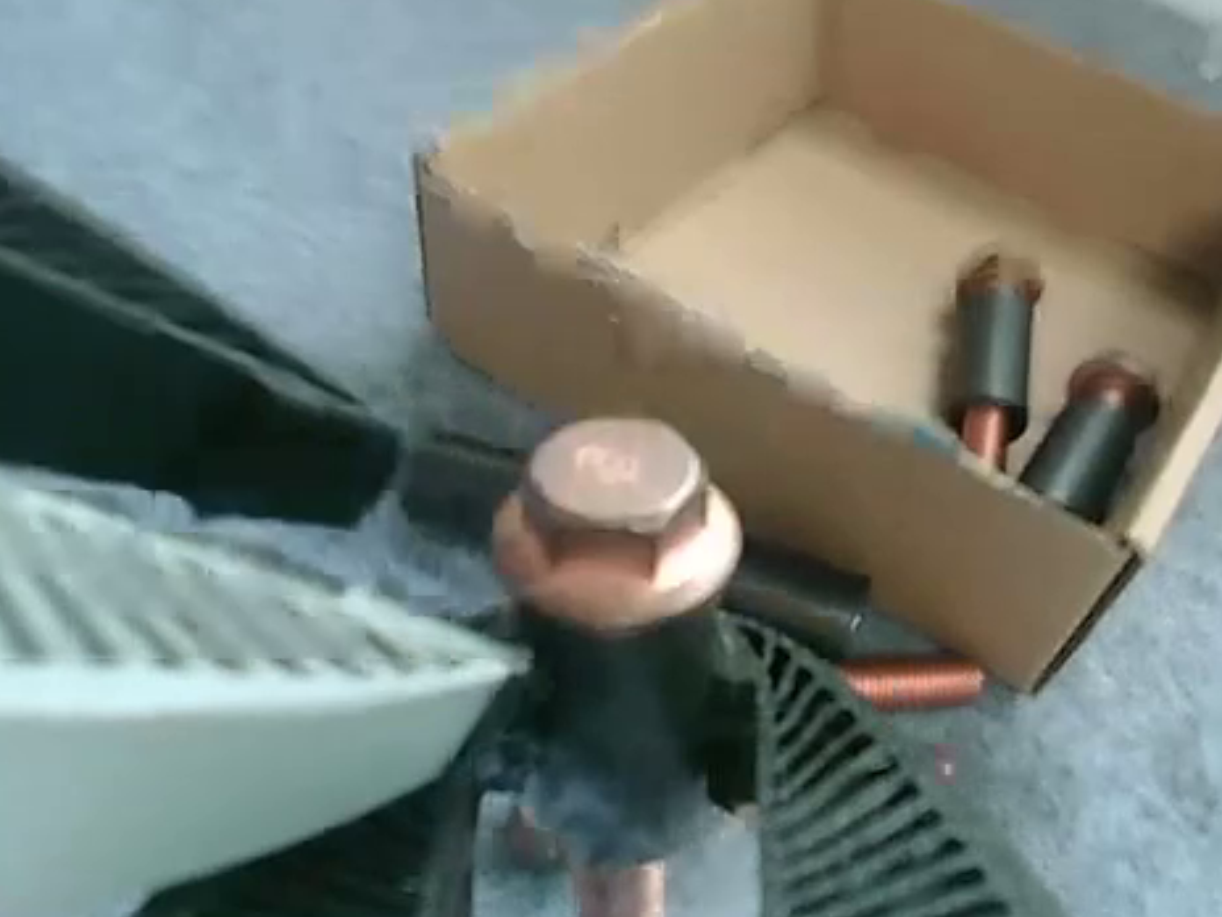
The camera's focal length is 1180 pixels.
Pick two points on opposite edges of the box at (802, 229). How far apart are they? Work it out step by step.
Real size: about 15.3 cm
Edge pixels: (522, 85), (1210, 440)
Size in pixels = sqrt((1210 - 522)^2 + (440 - 85)^2) = 774 px
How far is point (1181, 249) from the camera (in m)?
0.32
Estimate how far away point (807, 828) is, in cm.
9.2
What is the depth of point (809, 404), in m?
0.21
